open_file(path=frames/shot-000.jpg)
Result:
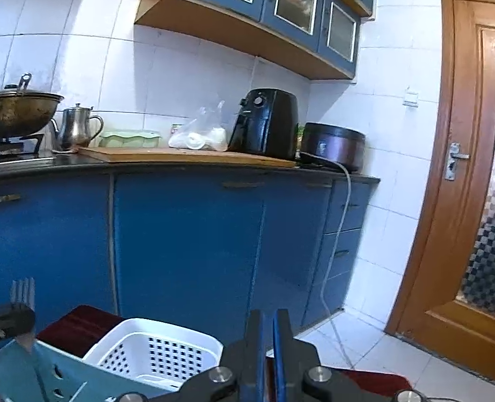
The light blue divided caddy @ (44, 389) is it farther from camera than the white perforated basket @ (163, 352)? No
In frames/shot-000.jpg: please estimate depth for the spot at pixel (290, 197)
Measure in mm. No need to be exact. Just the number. 986
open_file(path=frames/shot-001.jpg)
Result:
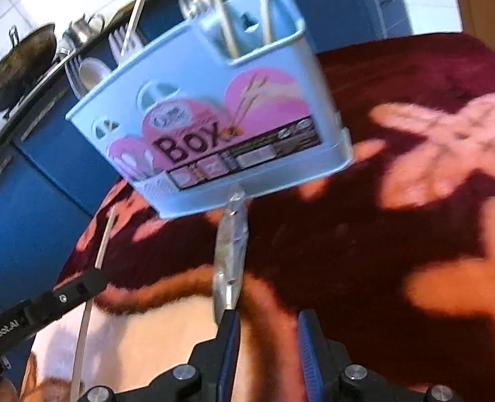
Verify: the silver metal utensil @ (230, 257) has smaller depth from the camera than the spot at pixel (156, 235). Yes
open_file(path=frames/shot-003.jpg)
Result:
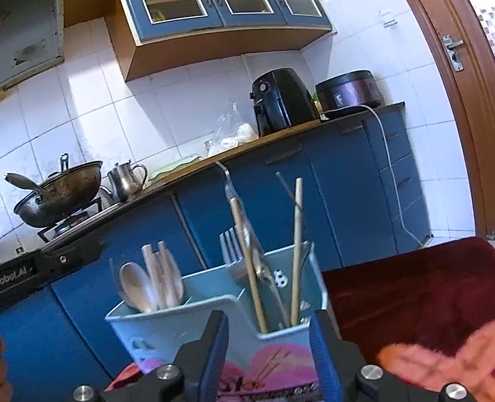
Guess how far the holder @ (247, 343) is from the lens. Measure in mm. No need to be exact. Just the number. 179
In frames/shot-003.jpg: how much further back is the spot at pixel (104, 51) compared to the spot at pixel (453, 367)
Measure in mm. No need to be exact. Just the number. 929
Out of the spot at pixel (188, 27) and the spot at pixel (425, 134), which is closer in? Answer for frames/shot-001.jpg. spot at pixel (188, 27)
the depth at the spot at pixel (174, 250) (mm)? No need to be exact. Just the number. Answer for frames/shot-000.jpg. 724
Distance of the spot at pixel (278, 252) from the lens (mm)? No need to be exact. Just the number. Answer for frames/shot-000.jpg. 1006
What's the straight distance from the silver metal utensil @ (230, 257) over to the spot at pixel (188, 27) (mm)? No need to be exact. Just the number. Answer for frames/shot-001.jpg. 144
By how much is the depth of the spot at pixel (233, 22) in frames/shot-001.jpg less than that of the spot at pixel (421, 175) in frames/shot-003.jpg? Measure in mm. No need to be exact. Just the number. 1181
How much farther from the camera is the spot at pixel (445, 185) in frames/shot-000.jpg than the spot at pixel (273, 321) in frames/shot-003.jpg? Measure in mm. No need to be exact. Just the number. 893
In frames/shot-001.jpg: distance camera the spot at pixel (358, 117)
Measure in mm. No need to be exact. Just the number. 236
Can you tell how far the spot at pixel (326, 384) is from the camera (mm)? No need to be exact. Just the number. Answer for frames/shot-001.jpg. 67
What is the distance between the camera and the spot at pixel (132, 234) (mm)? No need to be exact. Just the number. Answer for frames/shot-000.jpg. 637
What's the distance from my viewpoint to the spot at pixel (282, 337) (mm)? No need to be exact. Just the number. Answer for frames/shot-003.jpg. 174
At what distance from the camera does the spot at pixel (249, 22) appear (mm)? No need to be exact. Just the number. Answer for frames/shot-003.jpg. 1115
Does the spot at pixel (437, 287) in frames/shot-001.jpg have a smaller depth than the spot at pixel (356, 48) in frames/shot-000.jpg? Yes
